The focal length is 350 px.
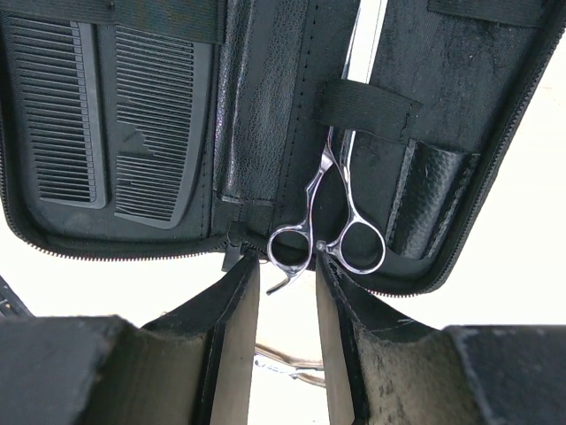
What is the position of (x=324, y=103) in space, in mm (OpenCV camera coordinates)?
(14, -47, 144)

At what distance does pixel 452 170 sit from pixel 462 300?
82mm

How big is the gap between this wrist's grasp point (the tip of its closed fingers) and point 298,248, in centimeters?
3.6

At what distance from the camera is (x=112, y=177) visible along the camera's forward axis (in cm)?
16.2

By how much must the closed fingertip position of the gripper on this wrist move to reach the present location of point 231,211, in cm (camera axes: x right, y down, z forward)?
(-2.9, -2.1, 2.8)

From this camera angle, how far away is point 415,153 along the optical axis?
15.5cm

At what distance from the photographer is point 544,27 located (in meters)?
0.128

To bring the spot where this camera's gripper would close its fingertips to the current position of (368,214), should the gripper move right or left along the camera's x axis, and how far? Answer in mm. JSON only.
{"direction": "right", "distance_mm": 40}

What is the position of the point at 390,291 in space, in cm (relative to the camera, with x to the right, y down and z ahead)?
(5.4, 4.0, 18.8)

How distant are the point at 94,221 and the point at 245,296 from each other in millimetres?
114

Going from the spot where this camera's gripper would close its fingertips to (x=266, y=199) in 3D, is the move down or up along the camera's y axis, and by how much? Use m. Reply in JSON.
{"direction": "up", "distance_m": 0.027}

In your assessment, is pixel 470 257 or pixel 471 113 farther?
pixel 470 257

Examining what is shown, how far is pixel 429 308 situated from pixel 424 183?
0.081 meters

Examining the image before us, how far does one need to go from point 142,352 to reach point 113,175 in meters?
0.142

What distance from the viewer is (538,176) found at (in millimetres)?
158

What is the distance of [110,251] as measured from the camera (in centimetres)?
17.3

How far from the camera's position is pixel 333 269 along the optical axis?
0.390 feet

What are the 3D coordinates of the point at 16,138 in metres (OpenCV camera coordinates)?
(-0.119, -0.034, 0.149)

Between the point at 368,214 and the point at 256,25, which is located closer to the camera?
the point at 256,25

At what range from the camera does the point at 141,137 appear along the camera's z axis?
6.12 inches

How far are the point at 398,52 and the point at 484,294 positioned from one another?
0.136 m

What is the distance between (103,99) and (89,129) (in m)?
0.015

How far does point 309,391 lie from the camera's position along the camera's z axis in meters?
0.241

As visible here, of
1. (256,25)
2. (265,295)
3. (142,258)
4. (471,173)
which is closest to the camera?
(256,25)

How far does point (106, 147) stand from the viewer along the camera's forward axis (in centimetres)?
15.5

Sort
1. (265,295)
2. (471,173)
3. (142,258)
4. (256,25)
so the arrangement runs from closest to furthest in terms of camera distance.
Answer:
(256,25) → (471,173) → (142,258) → (265,295)

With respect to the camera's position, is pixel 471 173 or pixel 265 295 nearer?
pixel 471 173
